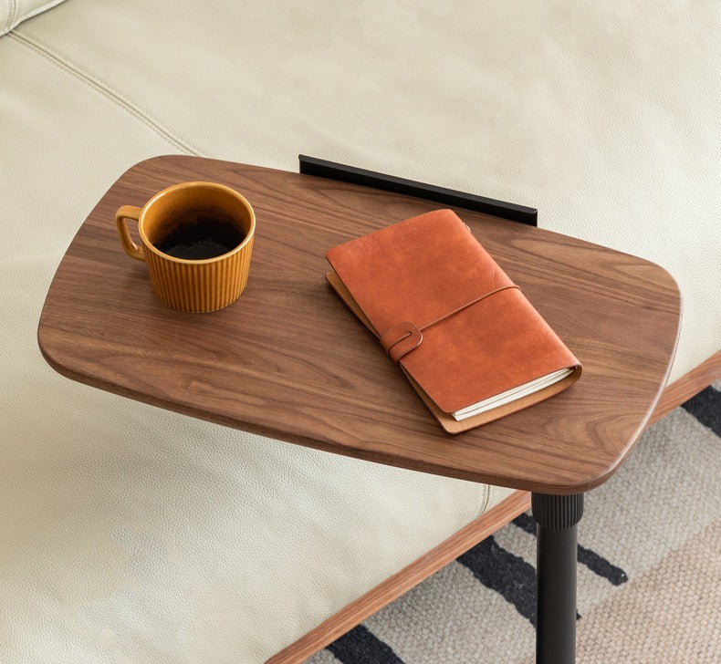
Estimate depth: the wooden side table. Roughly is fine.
1.10 m
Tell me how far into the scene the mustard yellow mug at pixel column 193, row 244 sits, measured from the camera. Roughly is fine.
1.13 m
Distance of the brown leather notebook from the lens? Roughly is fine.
1.11 m
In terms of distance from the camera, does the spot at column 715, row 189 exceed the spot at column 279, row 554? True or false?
true
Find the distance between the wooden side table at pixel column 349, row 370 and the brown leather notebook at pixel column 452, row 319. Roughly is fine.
0.09 m
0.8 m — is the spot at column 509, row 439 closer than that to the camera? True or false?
false
